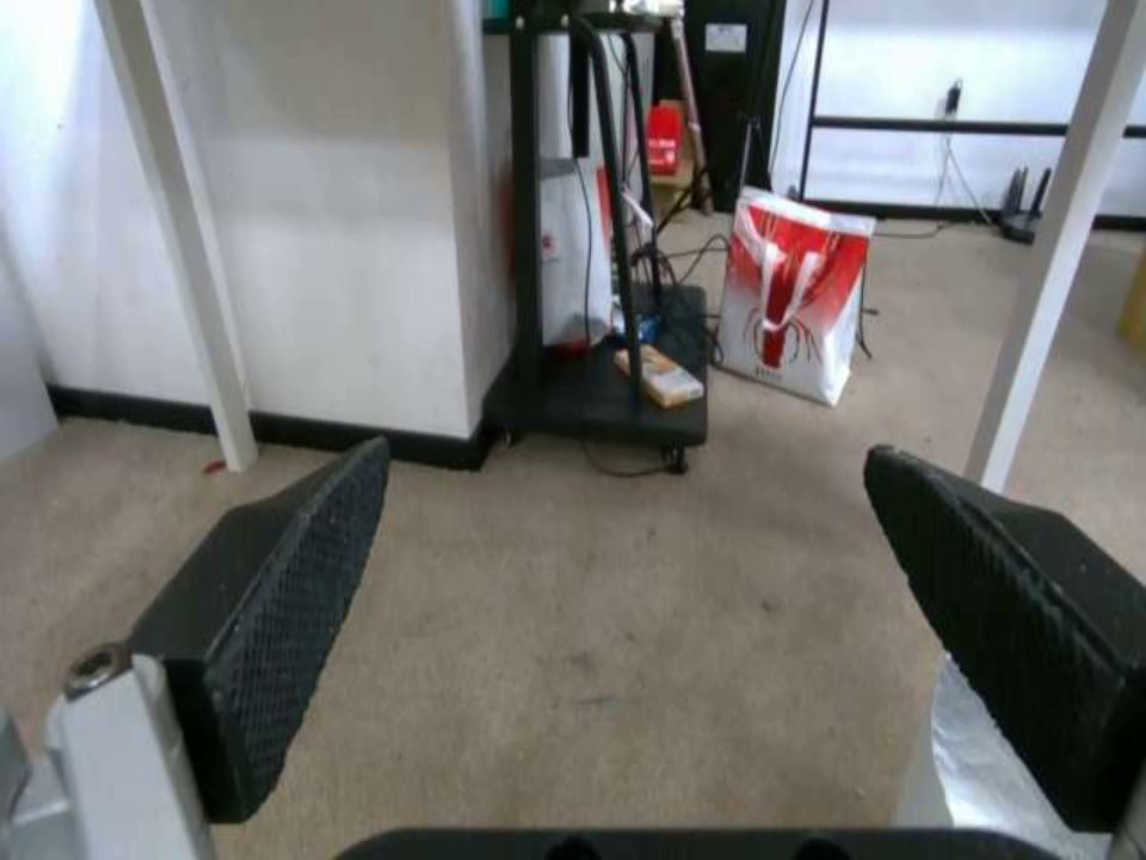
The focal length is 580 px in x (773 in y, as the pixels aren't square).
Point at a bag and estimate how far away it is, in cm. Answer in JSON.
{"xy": [789, 306], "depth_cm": 122.8}
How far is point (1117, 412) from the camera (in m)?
1.281
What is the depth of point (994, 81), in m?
2.412
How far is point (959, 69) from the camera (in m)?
2.421
